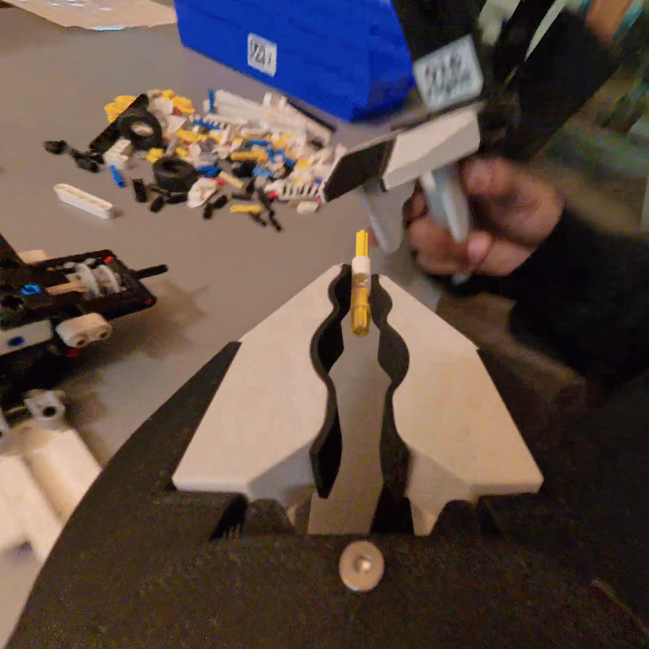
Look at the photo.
**Next, the distance between the white bush at (361,265) and the yellow axle at (360,310).**
Looks like 19 mm.

**How far does the camera sit from the yellow axle at (360,310)?**
Estimated at 130 mm.

**What's the distance to pixel (593,12) from the camera position?**
Depth: 1903 mm.

**distance camera the white bush at (361,265)**
Roughly 138 mm.

**What's the distance between pixel (27,21) and pixel (238,482)?**
It comes to 626 mm.

**Of pixel (157,562) and pixel (426,37), which has the smaller depth?**
I'd say pixel (157,562).

**Depth to pixel (238,482), please.**
That's 68 mm.

**What's the z-distance of pixel (27,21) from the camera?**
Roughly 458 mm.

